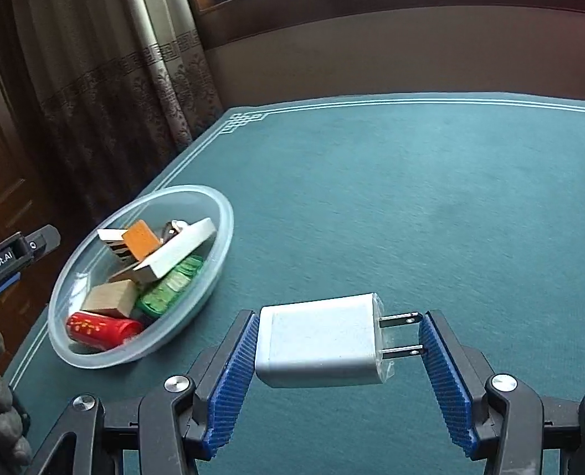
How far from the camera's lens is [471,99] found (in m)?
0.401

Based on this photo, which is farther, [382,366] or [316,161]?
[316,161]

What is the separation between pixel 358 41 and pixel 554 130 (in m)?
0.486

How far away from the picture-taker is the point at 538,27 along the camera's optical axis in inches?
17.04

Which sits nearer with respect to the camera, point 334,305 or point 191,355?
point 334,305

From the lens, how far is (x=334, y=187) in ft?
1.113

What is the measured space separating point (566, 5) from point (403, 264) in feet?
2.114

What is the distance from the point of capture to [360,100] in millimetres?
487

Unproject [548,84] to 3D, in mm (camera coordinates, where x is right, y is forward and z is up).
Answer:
(506, 493, 314)

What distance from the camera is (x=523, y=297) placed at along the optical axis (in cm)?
18.6

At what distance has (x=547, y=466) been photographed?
0.107 m

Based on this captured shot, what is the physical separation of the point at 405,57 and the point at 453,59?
0.340ft

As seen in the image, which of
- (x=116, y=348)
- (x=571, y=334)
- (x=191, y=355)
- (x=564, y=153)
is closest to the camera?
(x=571, y=334)

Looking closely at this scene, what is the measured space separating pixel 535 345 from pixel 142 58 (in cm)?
94.9

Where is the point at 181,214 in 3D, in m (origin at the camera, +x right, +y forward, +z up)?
(-0.127, 0.374, 0.025)

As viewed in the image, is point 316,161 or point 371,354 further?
point 316,161

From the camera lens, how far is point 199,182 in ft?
1.443

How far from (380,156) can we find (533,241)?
19.2cm

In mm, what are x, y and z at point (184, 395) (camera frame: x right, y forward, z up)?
(-27, 73, -38)

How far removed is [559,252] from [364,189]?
0.189m

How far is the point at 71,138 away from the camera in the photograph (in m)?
0.879

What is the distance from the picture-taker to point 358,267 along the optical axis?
0.254 metres

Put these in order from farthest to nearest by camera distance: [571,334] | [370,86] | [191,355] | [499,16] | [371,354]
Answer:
[370,86], [499,16], [191,355], [571,334], [371,354]
